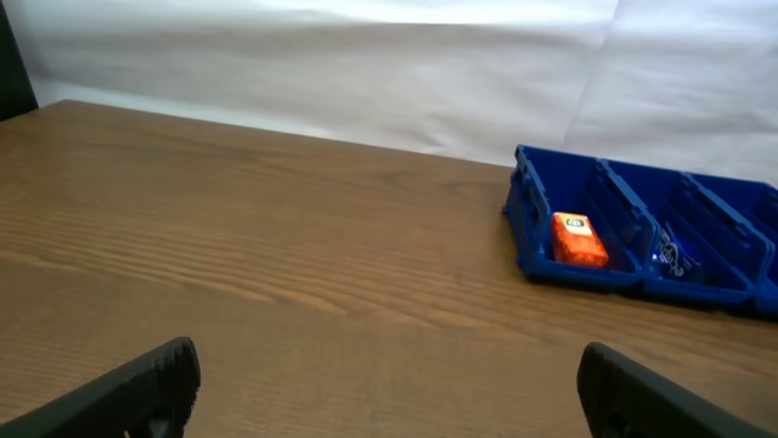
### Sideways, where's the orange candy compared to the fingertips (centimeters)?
right: 16.9 cm

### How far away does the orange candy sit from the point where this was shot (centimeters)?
36.7 cm

